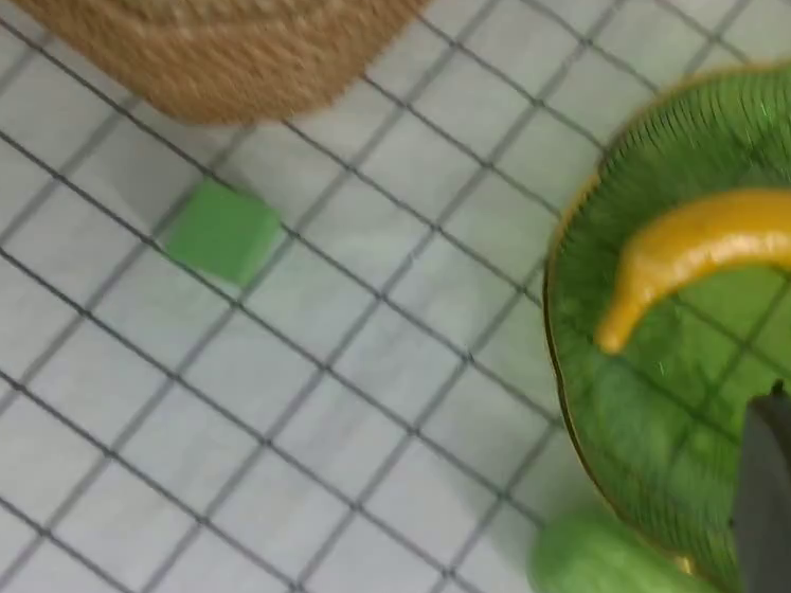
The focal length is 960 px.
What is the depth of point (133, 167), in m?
0.424
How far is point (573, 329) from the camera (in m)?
0.399
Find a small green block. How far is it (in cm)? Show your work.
Location: (225, 229)
Endpoints: (179, 215), (268, 251)
Apparent size = sqrt((268 - 179)^2 + (251 - 215)^2) = 96 px
Physical size: about 3.8 cm
Depth = focal length * physical size / apparent size = 960 * 3.8 / 96 = 38.0 cm
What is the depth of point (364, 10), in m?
0.356
